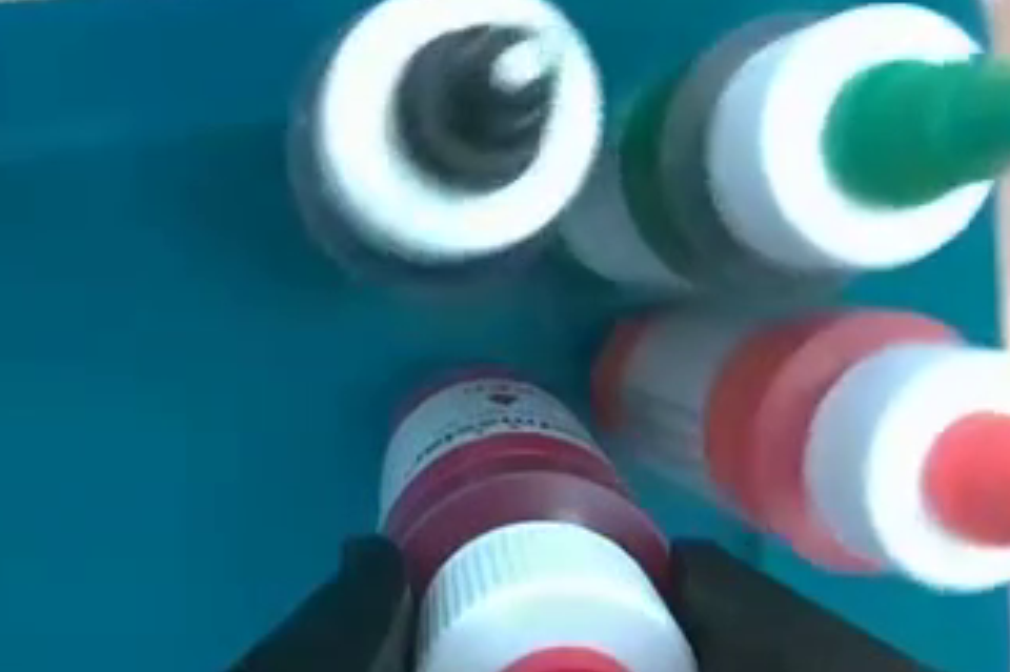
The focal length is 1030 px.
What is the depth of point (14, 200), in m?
0.19
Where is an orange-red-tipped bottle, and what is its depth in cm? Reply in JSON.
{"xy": [913, 471], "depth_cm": 11.1}
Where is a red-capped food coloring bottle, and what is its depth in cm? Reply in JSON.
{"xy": [519, 629], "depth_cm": 8.9}
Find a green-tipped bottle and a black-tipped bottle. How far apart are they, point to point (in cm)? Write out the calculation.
Green-tipped bottle: pixel (850, 153), depth ≈ 10.2 cm
Black-tipped bottle: pixel (446, 118), depth ≈ 9.6 cm
Gap across the image ≈ 4.1 cm
Depth gap = 10.2 - 9.6 = 0.6 cm
Straight-line distance = sqrt(gap across the image^2 + depth gap^2) = sqrt(4.1^2 + 0.6^2) = 4.1 cm
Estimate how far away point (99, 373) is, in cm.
19.4
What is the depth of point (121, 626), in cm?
20.1
